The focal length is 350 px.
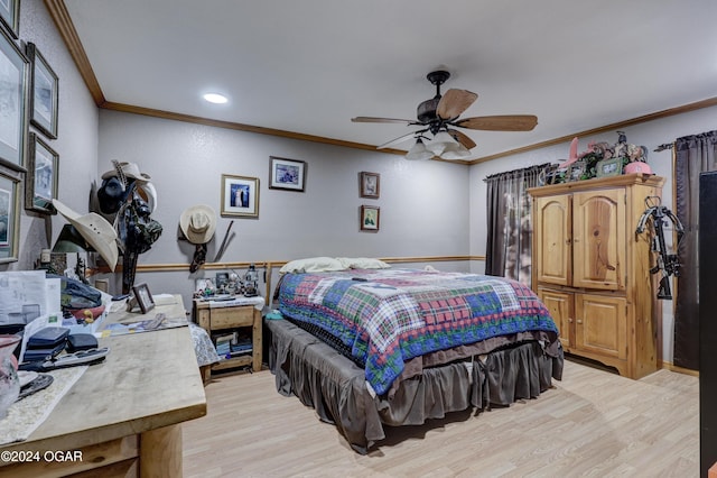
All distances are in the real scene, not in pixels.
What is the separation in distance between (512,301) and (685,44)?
1996 mm

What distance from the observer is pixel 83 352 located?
117 centimetres

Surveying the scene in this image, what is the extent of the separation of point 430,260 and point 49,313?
4514 millimetres

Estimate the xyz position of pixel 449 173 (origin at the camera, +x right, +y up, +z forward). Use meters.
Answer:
(1.40, 1.00, 5.38)

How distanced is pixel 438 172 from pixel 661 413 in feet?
12.1

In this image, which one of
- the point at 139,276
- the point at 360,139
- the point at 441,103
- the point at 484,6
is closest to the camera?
the point at 484,6

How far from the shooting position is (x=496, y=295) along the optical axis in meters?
2.71

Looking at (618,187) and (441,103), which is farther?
(618,187)

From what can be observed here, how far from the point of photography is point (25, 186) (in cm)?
154

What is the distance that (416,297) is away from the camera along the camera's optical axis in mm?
2379

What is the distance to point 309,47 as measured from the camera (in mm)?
2320

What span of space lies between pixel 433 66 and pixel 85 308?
254 cm

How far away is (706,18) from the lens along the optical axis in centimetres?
198

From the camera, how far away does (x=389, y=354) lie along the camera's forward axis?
2090 millimetres

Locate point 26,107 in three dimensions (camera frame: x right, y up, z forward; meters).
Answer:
(-1.42, 0.56, 1.51)

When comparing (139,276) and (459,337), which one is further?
(139,276)

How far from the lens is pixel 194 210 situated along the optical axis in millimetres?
3543

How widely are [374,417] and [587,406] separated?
5.74 ft

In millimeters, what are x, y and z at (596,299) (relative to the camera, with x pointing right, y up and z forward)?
(2337, -588, 3449)

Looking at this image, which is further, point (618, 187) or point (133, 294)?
point (618, 187)

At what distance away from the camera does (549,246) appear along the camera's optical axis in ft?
12.7

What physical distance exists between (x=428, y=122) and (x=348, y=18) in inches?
38.3

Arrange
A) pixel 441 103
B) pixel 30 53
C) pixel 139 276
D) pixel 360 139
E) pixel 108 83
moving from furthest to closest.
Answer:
pixel 360 139
pixel 139 276
pixel 108 83
pixel 441 103
pixel 30 53
